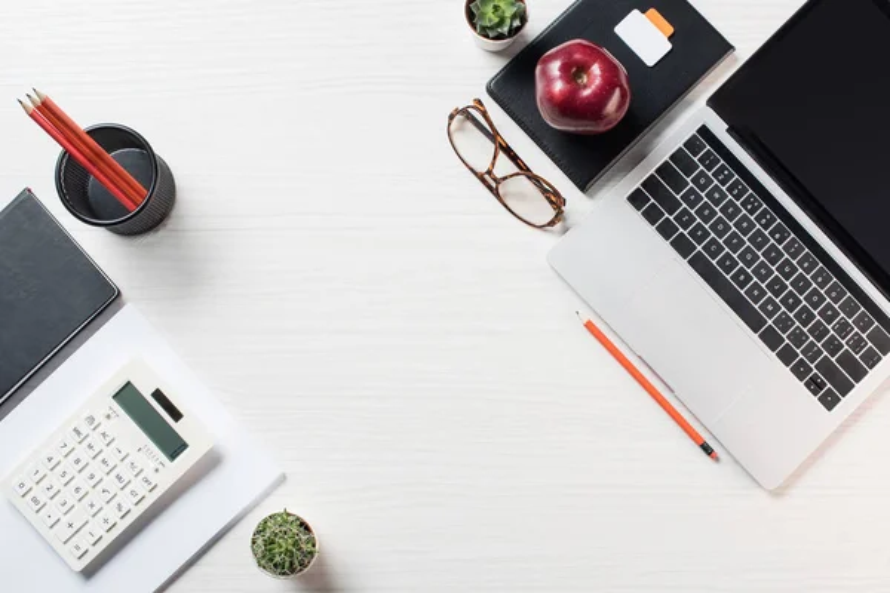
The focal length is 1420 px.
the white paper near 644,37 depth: 125.6 cm
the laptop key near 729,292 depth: 124.0 cm
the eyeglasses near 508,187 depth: 127.2 cm
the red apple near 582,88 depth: 120.0 cm
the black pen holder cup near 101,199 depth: 124.8 cm
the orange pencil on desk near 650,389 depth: 125.5 cm
